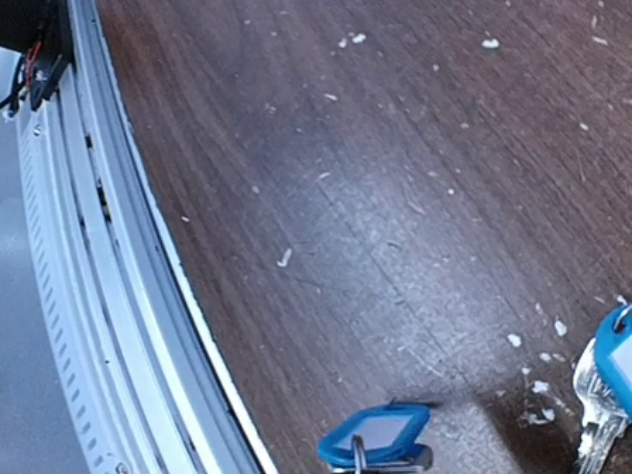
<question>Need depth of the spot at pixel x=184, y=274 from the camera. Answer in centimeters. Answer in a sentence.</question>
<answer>The spot at pixel x=184, y=274 lies at roughly 21.0 cm from the camera.</answer>
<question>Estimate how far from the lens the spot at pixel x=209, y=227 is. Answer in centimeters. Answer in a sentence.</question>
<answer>The range from the camera to the spot at pixel x=209, y=227 is 20.2 cm.</answer>
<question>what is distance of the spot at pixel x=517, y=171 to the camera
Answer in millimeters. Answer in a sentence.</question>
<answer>The spot at pixel x=517, y=171 has a depth from the camera of 124 mm.</answer>
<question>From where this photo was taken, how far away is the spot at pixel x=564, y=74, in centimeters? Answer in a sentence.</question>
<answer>The estimated depth of the spot at pixel x=564, y=74 from the camera is 11.7 cm.</answer>
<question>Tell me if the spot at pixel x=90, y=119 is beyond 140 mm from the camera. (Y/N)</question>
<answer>Y</answer>
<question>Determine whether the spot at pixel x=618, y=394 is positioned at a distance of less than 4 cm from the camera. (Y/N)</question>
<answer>N</answer>
